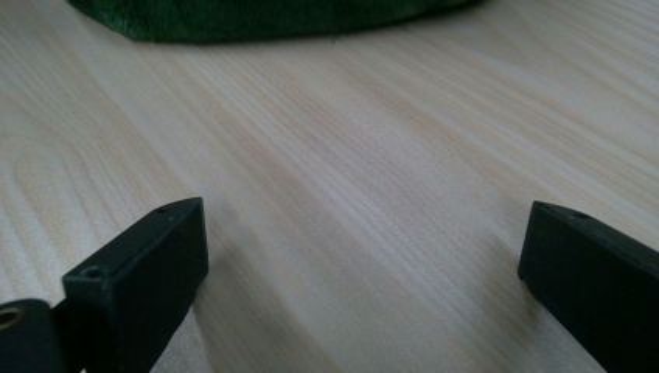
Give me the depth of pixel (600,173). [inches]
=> 4.4
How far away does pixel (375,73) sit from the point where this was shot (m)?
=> 0.134
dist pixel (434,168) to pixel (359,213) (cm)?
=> 3.0
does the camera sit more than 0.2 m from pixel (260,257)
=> no
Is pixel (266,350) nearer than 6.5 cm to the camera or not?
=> no
